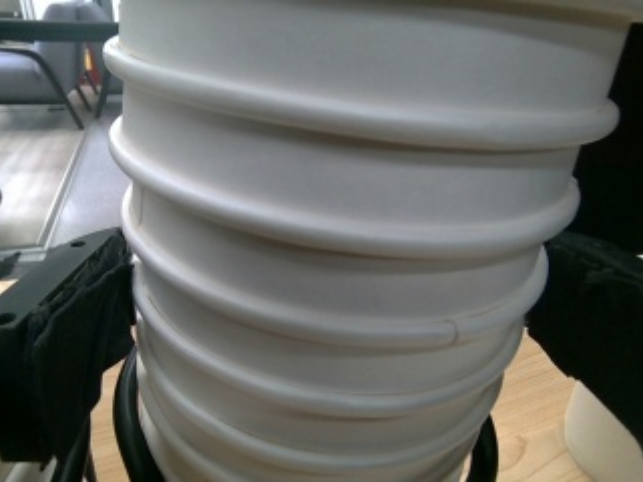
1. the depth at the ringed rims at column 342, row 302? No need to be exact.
approx. 55 mm
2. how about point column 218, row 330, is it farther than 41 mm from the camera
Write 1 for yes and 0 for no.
1
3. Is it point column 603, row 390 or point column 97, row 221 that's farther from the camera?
point column 97, row 221
